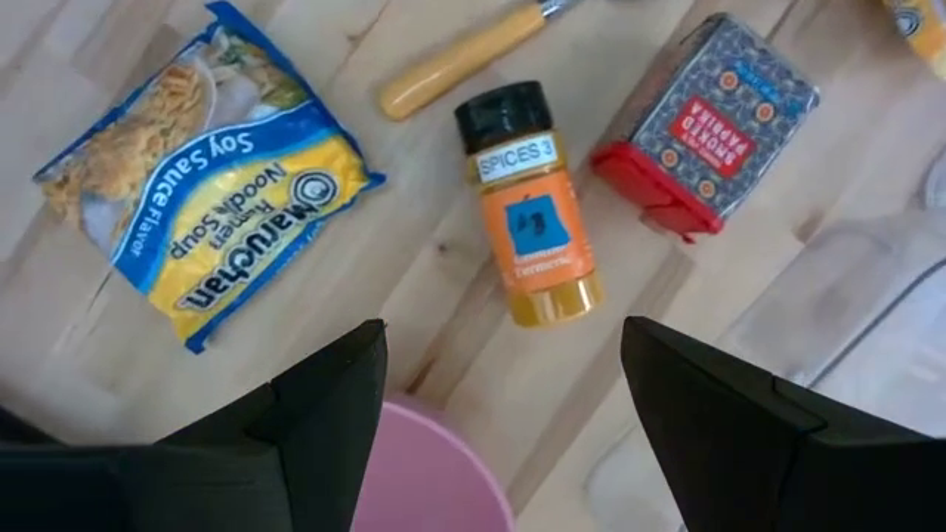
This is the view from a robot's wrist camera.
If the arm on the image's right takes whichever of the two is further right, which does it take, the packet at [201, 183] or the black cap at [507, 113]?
the black cap
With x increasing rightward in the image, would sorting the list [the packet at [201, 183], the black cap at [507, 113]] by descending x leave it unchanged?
no
